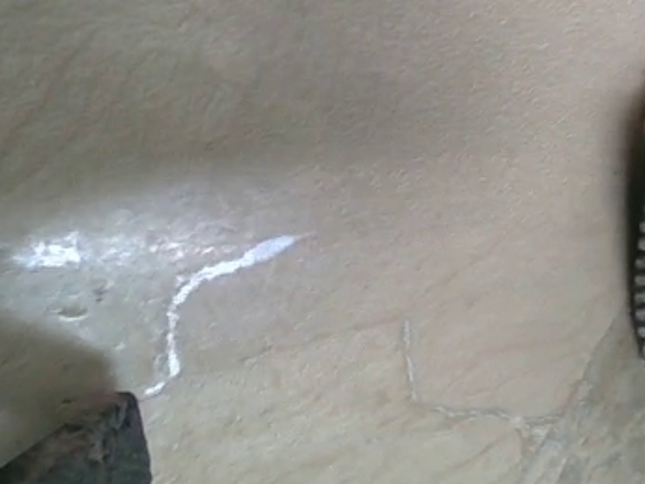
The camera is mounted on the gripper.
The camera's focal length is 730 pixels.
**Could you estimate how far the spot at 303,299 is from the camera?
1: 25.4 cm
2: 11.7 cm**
2: 11.7 cm

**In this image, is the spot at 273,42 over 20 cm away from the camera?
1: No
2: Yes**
1: No

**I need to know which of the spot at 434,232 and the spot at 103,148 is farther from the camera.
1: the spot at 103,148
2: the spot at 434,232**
2: the spot at 434,232

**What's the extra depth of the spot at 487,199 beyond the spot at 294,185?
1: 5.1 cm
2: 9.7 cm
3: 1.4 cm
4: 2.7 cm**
4: 2.7 cm

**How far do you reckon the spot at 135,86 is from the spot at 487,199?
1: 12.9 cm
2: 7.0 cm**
2: 7.0 cm

